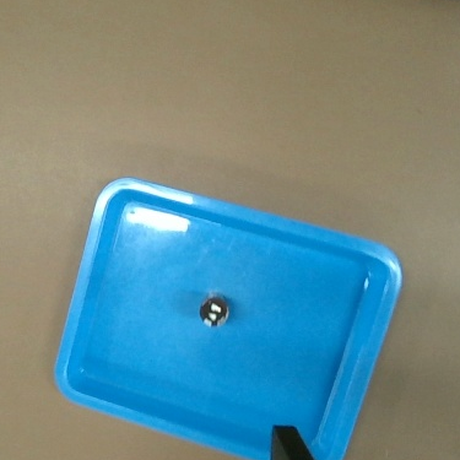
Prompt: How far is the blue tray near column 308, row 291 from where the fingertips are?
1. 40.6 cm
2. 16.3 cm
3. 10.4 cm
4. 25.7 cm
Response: 1

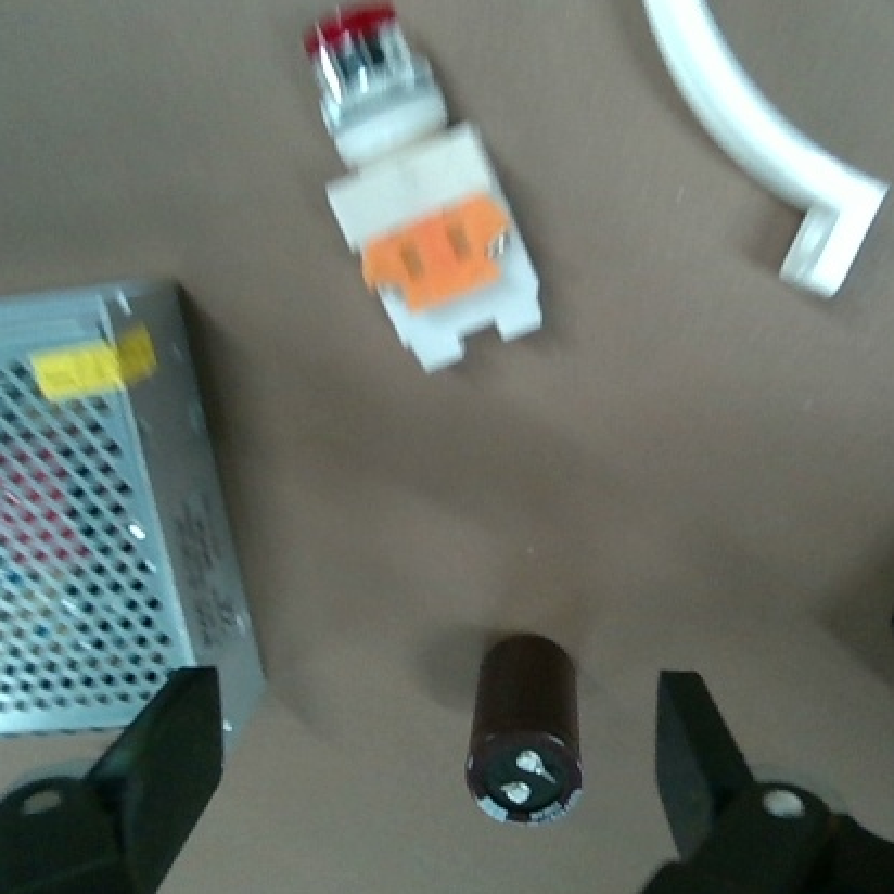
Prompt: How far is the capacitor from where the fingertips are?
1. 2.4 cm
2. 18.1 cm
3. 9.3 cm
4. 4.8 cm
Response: 4

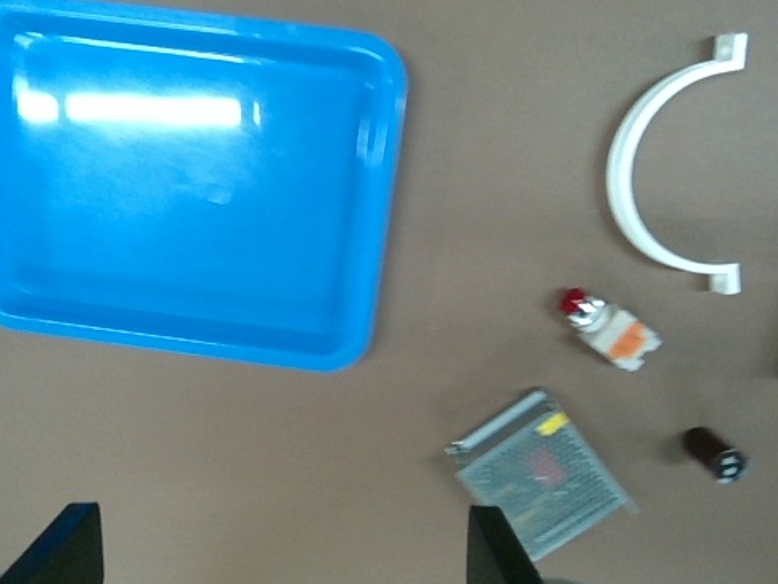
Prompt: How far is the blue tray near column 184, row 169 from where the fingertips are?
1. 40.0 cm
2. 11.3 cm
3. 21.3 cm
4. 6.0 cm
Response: 1

